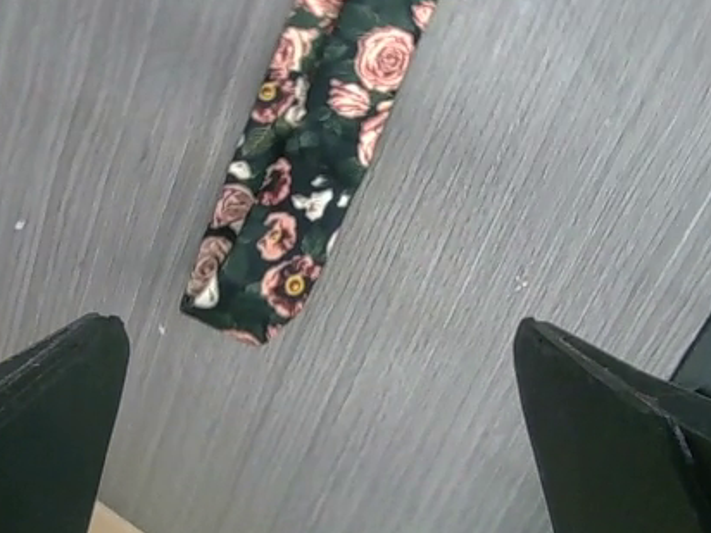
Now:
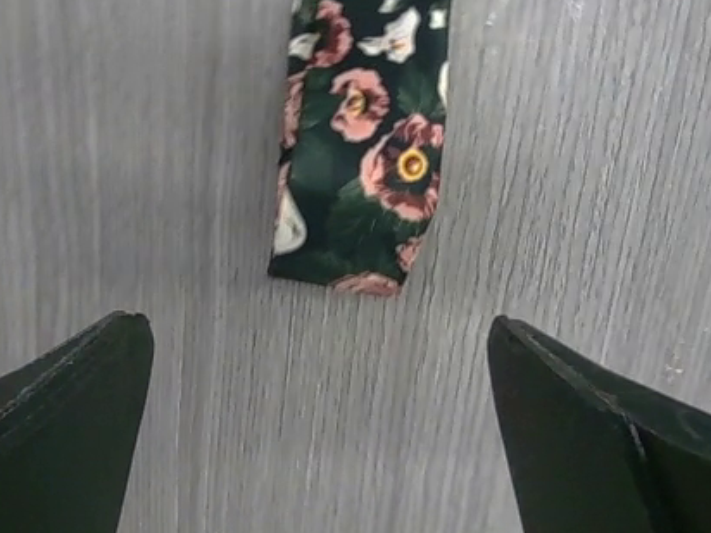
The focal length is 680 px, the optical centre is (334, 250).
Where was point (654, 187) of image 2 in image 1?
[541, 145]
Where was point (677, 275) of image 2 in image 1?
[540, 212]
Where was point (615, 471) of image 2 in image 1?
on the gripper
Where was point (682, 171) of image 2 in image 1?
[562, 140]
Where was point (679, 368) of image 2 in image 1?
[524, 280]
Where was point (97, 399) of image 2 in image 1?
on the gripper
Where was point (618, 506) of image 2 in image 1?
on the gripper
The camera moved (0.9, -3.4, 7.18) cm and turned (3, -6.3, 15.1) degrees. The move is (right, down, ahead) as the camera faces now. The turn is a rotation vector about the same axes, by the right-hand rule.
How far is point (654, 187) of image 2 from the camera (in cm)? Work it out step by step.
Same point in image 1: (541, 145)
Lens distortion: small
Without the rotation = (541, 145) rotated by (-3, 6.3, -15.1) degrees = (591, 116)
Shift in y = 116 - 187 = -71 px
Pixels from centre = 116 - 250 = -134 px
Depth = (focal length * move down - pixels from centre * move ahead) / shift = (680 * (-3.4) - (-134) * 7.18) / (-71) = (-2312 - (-962.12)) / (-71) = -1349.88 / (-71) = 19.0 cm
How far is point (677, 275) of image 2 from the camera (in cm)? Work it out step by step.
Same point in image 1: (540, 212)
Lens distortion: small
Without the rotation = (540, 212) rotated by (-3, 6.3, -15.1) degrees = (610, 182)
Shift in y = 182 - 275 = -93 px
Pixels from centre = 182 - 250 = -68 px
Depth = (focal length * move down - pixels from centre * move ahead) / shift = (680 * (-3.4) - (-68) * 7.18) / (-93) = (-2312 - (-488.24)) / (-93) = -1823.76 / (-93) = 19.6 cm
